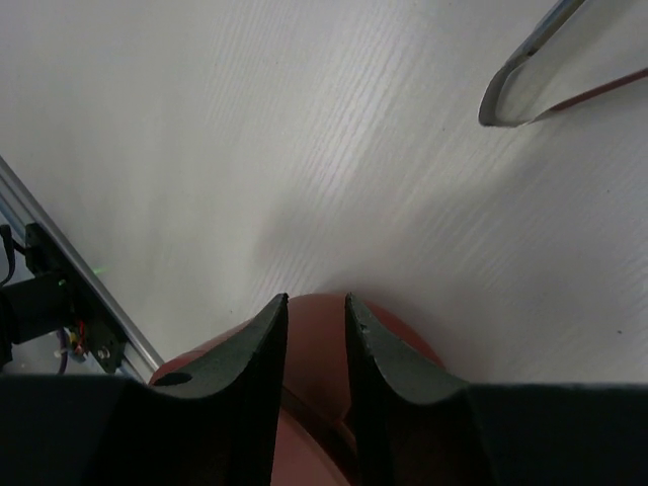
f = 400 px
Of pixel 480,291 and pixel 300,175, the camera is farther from pixel 300,175.
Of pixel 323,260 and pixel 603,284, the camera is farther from pixel 323,260.
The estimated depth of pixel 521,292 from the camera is 17.3 centimetres.
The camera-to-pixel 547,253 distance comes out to 16.3 centimetres.
